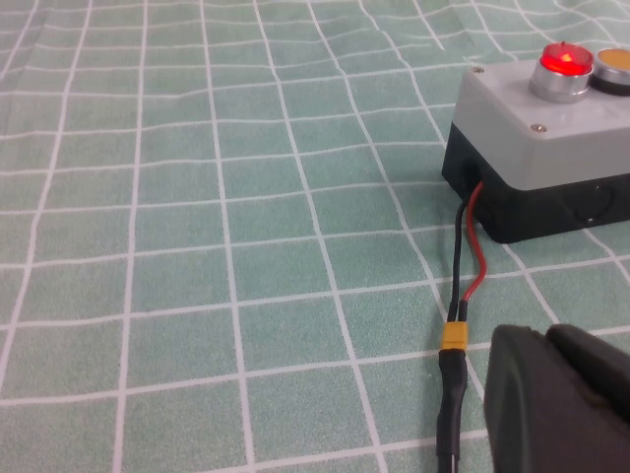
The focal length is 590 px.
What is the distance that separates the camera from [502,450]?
10.6cm

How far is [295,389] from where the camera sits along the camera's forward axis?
0.244 metres

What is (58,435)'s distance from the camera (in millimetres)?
228

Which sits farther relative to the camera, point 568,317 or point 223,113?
point 223,113

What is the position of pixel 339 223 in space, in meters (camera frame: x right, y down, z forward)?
(0.016, -0.011, 0.321)

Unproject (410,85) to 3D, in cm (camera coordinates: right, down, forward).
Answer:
(7.3, -11.4, 43.1)

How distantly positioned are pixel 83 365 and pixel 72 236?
3.33 inches

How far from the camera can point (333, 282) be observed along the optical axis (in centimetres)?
28.8

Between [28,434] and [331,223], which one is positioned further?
[331,223]

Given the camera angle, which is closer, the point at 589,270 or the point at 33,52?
the point at 589,270

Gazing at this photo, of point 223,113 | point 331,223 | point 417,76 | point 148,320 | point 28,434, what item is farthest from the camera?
point 417,76

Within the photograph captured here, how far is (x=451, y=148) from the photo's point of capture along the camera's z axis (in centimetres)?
34.1

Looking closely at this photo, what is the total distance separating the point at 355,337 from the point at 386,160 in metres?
0.139

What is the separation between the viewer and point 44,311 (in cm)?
27.2

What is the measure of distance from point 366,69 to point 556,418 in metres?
0.396

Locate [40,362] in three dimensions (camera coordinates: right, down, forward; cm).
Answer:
(-11.2, 5.0, 25.2)

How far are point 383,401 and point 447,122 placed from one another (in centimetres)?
22.1

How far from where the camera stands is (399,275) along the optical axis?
0.962ft

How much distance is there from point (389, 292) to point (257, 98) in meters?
0.197

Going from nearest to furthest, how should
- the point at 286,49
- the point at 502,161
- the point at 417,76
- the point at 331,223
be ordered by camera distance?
the point at 502,161, the point at 331,223, the point at 417,76, the point at 286,49

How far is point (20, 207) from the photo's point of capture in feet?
1.067

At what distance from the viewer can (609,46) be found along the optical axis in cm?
48.7

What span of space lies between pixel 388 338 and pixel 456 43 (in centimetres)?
31.6
